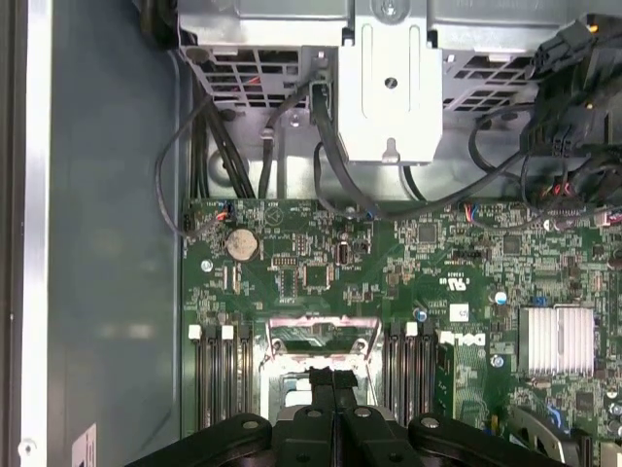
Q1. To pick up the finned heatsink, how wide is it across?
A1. 47 mm

